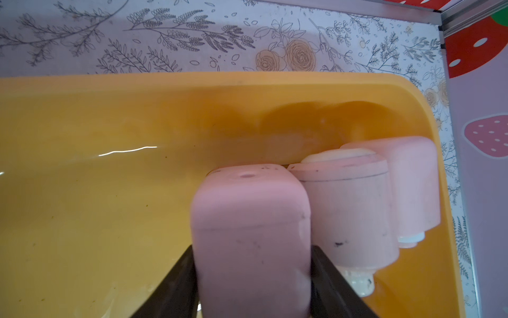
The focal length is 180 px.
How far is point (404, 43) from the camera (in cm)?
25.2
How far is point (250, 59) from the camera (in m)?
0.180
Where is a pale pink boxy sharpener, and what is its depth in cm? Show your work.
Location: (410, 154)
Endpoints: (383, 139), (435, 226)
Apparent size = √((435 - 383)² + (226 - 139)²) = 101 px
Real size ≈ 7.0 cm
Depth = focal length · real size / apparent size = 180 · 7.0 / 101 = 12.5 cm
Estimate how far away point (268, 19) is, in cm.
18.8
